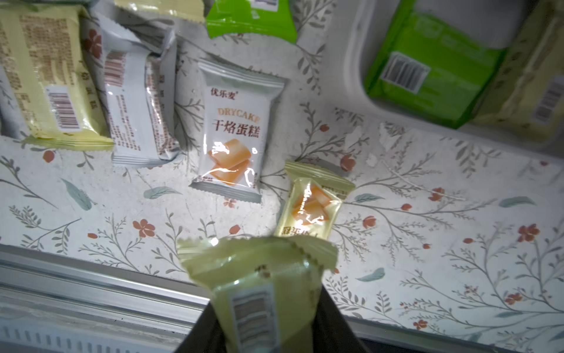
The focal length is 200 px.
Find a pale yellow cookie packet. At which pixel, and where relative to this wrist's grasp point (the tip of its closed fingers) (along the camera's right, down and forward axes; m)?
(260,291), offset (-0.005, -0.016, -0.033)

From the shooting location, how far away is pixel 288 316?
0.213 ft

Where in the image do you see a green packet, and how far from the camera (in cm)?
[427,76], 11.7 cm

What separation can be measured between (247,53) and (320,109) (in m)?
0.06

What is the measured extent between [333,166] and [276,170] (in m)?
0.04

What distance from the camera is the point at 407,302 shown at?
207mm

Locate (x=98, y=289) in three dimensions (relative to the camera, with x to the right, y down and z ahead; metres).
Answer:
(-0.180, 0.112, 0.202)

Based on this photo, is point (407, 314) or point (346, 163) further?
point (407, 314)

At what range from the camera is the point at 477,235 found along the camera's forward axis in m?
0.18

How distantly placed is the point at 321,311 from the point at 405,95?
0.399 ft

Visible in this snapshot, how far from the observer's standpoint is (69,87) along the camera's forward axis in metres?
0.12

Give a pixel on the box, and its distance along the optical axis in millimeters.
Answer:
(350, 70), 80 millimeters

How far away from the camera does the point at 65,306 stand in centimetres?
21.0

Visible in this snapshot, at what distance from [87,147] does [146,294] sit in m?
0.15

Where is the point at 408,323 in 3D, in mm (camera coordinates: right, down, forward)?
(149, 155, 218)

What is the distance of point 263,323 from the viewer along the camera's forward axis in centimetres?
6.4

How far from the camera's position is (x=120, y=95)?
4.56 inches

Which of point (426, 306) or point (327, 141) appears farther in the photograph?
point (426, 306)

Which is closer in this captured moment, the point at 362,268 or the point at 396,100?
the point at 396,100

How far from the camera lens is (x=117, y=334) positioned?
0.22 meters
